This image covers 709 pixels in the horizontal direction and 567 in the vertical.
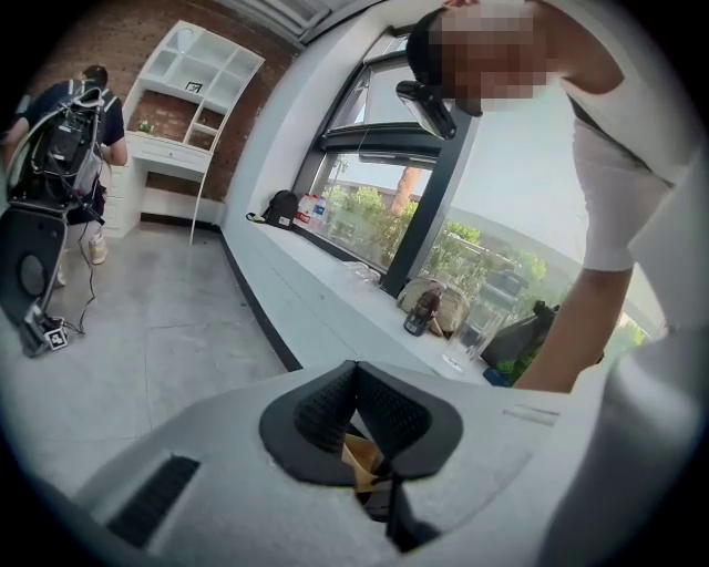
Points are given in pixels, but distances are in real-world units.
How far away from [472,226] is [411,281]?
1.076ft

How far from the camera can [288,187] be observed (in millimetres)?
1004

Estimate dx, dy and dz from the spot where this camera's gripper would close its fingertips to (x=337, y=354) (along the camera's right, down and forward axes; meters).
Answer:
(-0.054, 0.142, 0.302)

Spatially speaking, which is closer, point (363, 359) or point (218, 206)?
point (363, 359)

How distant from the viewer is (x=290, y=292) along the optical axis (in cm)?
54.4

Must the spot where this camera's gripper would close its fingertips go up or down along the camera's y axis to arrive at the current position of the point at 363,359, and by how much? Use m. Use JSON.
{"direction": "down", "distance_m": 0.131}

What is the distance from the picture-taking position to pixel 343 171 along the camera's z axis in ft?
3.088

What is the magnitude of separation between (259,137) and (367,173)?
3.259 ft

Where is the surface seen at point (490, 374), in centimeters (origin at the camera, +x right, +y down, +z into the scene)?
(31.9, 22.5, 29.9)

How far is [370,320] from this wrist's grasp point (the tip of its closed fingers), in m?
0.255

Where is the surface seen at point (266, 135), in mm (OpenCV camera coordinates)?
(-625, -1023, 878)

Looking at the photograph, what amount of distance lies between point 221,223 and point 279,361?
171.9cm

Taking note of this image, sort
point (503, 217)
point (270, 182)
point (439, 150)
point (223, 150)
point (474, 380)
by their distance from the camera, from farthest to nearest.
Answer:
point (223, 150) → point (270, 182) → point (439, 150) → point (503, 217) → point (474, 380)

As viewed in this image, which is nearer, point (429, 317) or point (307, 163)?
point (429, 317)

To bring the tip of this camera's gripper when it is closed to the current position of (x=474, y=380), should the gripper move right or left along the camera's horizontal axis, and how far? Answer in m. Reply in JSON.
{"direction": "right", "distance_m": 0.248}

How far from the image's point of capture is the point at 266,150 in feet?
2.688

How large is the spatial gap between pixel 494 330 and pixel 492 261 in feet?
1.172

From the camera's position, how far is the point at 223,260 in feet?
3.481

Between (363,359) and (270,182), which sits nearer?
(363,359)

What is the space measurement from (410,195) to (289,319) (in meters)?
0.728

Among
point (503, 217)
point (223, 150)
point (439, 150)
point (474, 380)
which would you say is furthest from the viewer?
point (223, 150)

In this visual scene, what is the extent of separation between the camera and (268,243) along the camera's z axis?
2.180ft

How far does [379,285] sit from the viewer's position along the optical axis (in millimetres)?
663

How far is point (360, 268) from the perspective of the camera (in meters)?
0.563

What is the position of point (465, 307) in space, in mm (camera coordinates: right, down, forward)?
(337, 83, 450)

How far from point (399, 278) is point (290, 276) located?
0.379 m

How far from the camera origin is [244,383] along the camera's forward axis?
0.429 metres
